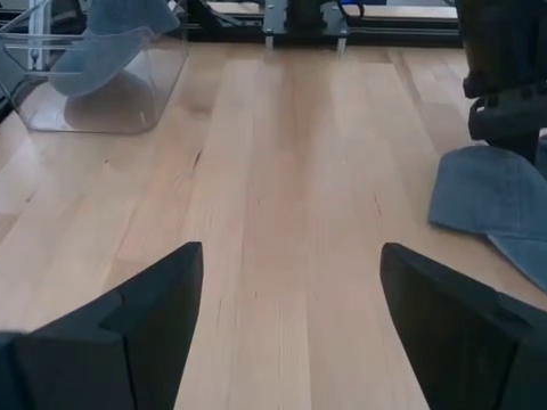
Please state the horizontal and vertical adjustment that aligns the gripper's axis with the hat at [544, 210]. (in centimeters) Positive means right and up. (+20.1, -4.2)
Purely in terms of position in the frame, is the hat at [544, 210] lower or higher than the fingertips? higher
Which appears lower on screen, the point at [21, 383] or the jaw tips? the point at [21, 383]
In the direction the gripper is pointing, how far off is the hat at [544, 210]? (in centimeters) 15.9
